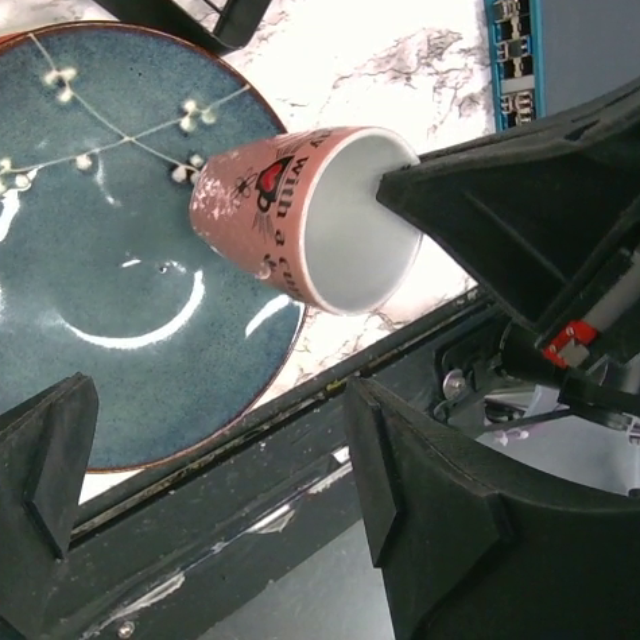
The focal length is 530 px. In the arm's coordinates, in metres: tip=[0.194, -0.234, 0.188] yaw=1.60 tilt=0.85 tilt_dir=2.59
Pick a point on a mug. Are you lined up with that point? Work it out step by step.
Mug: pixel (284, 205)
Going straight down, the gripper lands at: (83, 314)
Offset right in the image: about 0.038 m
Offset up in the image: about 0.052 m
Image right, in the arm's axes = (cos(yaw), sin(yaw)) = (cos(1.60), sin(1.60)) = (-0.029, 1.000)
Image up, in the arm's axes = (-sin(yaw), cos(yaw)) = (-1.000, -0.029)
Move = offset right * image right + offset up * image up = 0.038 * (-0.029, 1.000) + 0.052 * (-1.000, -0.029) = (-0.053, 0.036) m
Goal = tip + move = (0.194, -0.234) + (-0.053, 0.036) = (0.141, -0.198) m
Distance to move = sqrt((-0.053)^2 + 0.036^2) = 0.064 m
Lined up (within 0.02 m)? 0.064 >= 0.02, so no
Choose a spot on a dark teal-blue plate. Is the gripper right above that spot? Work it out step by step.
Dark teal-blue plate: pixel (42, 256)
Going straight down, the gripper lands at: (83, 314)
Offset right in the image: about -0.018 m
Offset up in the image: about 0.030 m
Image right, in the arm's axes = (cos(yaw), sin(yaw)) = (cos(1.60), sin(1.60)) = (-0.029, 1.000)
Image up, in the arm's axes = (-sin(yaw), cos(yaw)) = (-1.000, -0.029)
Move = offset right * image right + offset up * image up = -0.018 * (-0.029, 1.000) + 0.030 * (-1.000, -0.029) = (-0.029, -0.019) m
Goal = tip + move = (0.194, -0.234) + (-0.029, -0.019) = (0.165, -0.253) m
Distance to move = sqrt((-0.029)^2 + (-0.019)^2) = 0.035 m
Lined up (within 0.02 m)? 0.035 >= 0.02, so no
